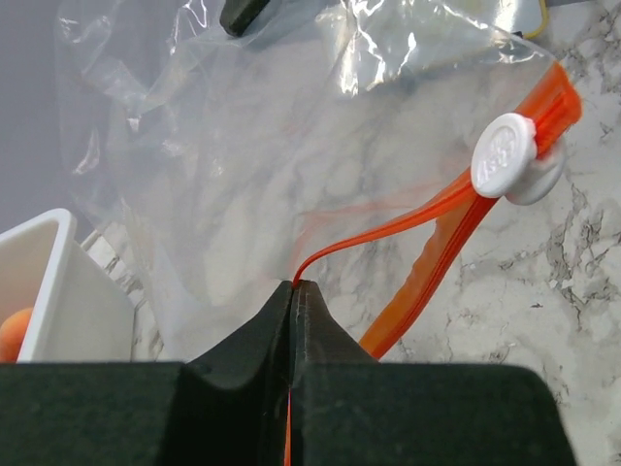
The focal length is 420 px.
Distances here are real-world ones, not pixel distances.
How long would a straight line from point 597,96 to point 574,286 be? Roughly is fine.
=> About 26 cm.
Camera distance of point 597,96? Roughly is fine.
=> About 47 cm.
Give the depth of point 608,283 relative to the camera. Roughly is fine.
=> About 33 cm.
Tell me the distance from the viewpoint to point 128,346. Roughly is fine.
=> About 46 cm.
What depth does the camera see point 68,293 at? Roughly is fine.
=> About 38 cm.
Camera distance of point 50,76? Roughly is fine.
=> About 61 cm.
